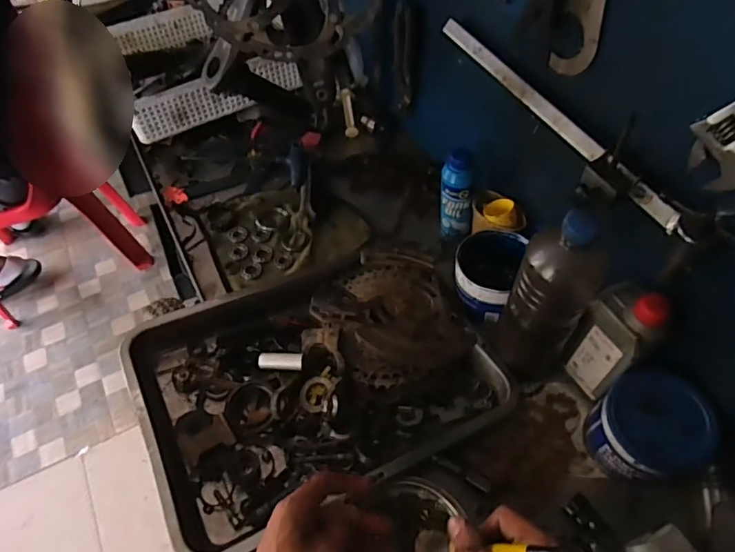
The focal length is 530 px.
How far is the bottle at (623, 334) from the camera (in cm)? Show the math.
Edge pixels: (569, 376), (661, 292)
Real size ≈ 13.7 cm
Size in the image = √((661 - 569)² + (376 - 292)²) = 125 px
Distance = focal length · real size / size in the image = 530 · 13.7 / 125 = 58.1 cm
